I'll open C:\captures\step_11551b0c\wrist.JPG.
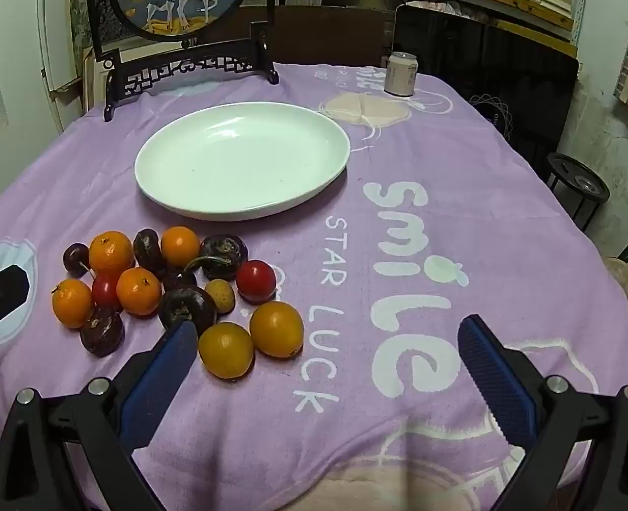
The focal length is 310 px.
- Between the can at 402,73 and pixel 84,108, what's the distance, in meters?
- 1.542 metres
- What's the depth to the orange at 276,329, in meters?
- 0.194 metres
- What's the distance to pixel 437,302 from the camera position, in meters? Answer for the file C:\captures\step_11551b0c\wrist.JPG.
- 0.239 metres
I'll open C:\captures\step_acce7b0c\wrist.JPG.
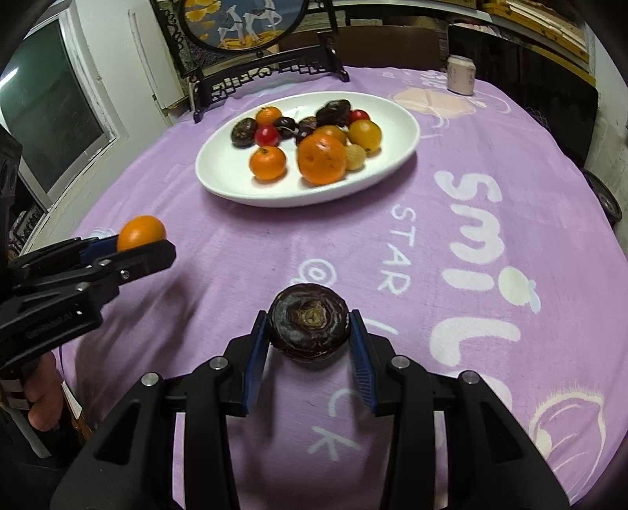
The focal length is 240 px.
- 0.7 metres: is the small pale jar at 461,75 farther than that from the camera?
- no
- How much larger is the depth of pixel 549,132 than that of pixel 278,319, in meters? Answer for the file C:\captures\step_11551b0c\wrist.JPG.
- 0.966 metres
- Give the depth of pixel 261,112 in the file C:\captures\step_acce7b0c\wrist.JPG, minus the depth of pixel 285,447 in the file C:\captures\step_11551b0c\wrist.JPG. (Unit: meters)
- 0.117 metres
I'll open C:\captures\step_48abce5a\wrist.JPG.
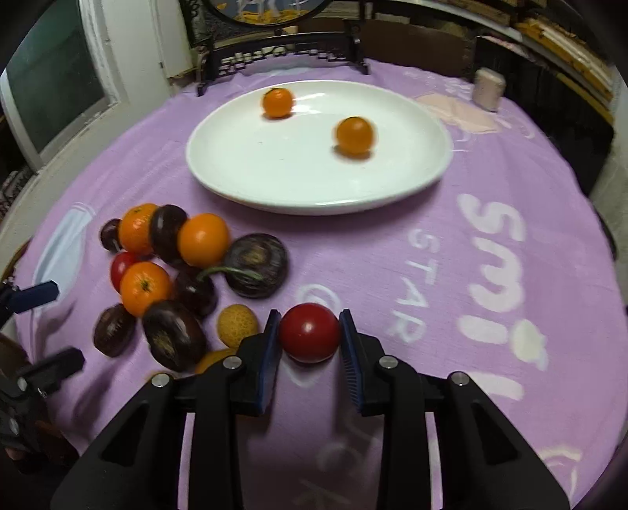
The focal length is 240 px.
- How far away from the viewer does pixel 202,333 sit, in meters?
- 0.107 metres
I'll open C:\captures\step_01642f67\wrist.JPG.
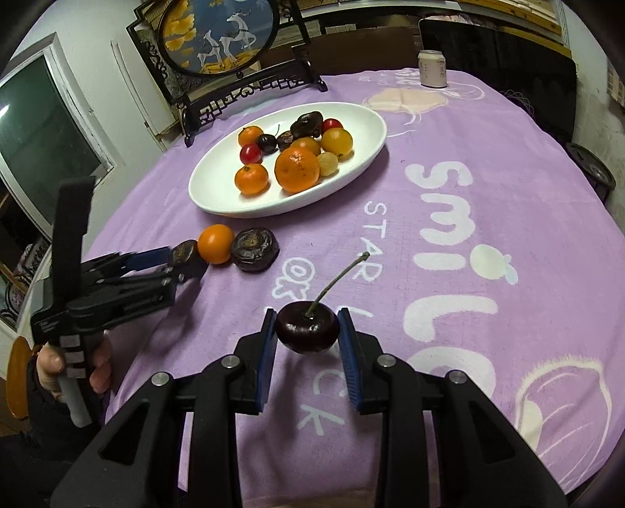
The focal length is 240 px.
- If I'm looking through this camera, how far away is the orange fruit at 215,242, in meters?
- 0.197 metres
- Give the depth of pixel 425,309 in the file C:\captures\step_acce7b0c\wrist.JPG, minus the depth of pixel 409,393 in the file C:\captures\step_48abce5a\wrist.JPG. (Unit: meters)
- 0.076 metres
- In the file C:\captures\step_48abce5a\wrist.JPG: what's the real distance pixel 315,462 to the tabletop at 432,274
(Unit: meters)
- 0.132 metres
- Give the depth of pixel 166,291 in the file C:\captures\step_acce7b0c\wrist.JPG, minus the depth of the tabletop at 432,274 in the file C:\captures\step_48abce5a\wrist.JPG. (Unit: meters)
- 0.035 metres
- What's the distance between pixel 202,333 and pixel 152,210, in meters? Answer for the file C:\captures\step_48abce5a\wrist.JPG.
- 0.110 metres
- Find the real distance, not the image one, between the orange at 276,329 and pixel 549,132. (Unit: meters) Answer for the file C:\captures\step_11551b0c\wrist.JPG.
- 1.684 metres
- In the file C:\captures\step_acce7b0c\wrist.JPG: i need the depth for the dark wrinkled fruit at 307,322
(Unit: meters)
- 0.106 metres
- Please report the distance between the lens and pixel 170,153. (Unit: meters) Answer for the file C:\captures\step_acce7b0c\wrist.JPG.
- 0.371 metres
